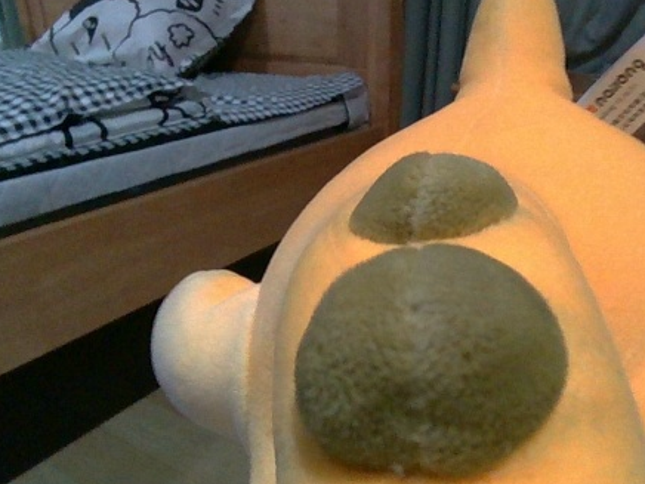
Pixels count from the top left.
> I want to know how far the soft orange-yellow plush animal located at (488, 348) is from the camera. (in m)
0.053 metres
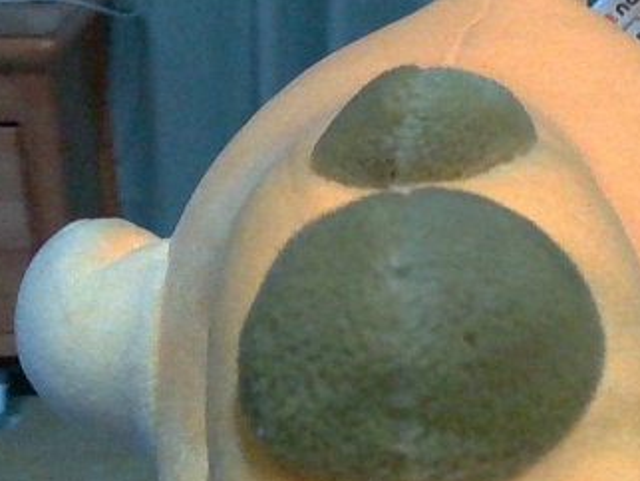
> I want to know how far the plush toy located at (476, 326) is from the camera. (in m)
0.057 metres
